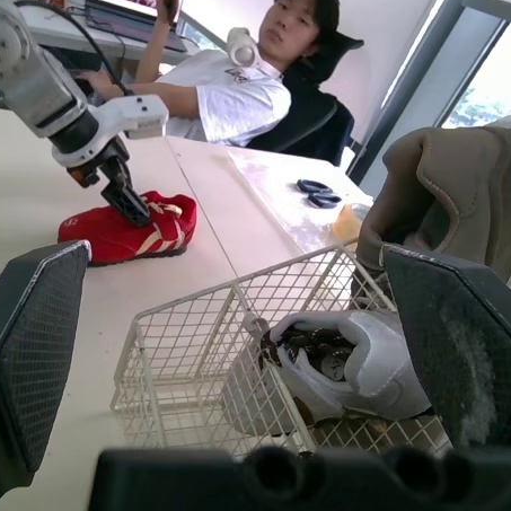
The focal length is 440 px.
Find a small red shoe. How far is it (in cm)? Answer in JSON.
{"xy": [117, 240], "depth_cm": 46.6}
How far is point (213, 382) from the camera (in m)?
0.389
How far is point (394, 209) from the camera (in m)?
0.269
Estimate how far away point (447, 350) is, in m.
0.076
